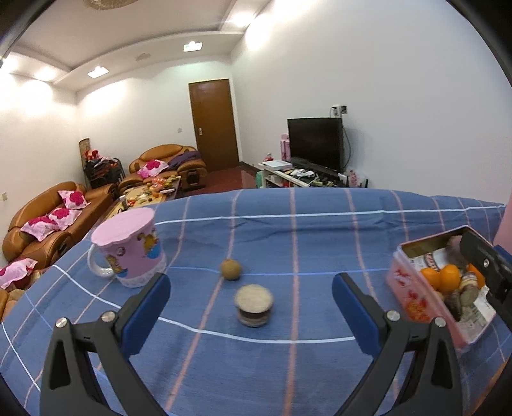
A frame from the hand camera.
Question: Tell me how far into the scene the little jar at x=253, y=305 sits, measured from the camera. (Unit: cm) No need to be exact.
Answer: 16 cm

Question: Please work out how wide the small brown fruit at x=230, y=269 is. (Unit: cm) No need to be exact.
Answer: 3 cm

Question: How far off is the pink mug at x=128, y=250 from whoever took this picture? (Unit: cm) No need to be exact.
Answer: 20 cm

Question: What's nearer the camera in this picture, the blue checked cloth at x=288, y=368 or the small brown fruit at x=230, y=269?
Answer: the blue checked cloth

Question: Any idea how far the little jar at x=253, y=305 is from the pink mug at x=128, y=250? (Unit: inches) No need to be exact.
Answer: 6 in

